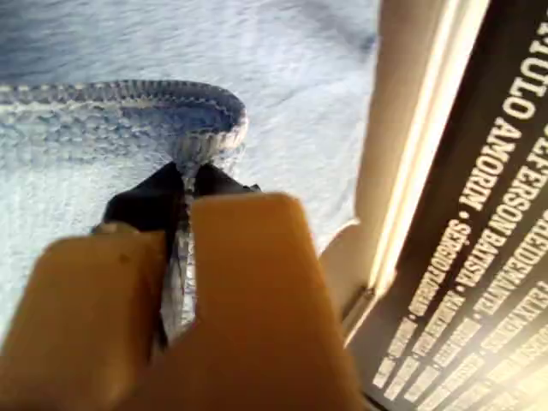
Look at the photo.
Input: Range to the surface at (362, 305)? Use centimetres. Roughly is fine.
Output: 73 cm
